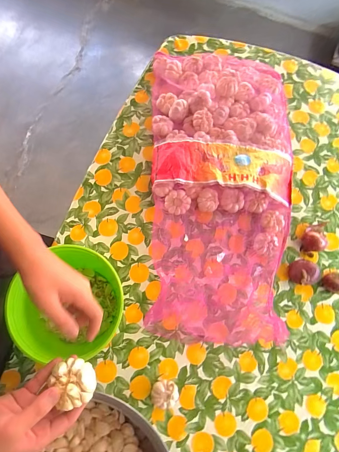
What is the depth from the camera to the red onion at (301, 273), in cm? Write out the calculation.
Edges: (287, 271), (320, 271)
Physical size across the view ≈ 8.0 cm
Size in the image = 320 − 287 = 33 px
Focal length ≈ 270 px
Distance from the camera = focal length × physical size ÷ size in the image = 270 × 8.0 ÷ 33 = 65.5 cm
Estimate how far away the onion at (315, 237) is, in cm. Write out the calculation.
Edges: (313, 224), (313, 252)
Physical size across the view ≈ 6.9 cm
Size in the image = 252 − 224 = 28 px
Distance from the camera = focal length × physical size ÷ size in the image = 270 × 6.9 ÷ 28 = 66.5 cm
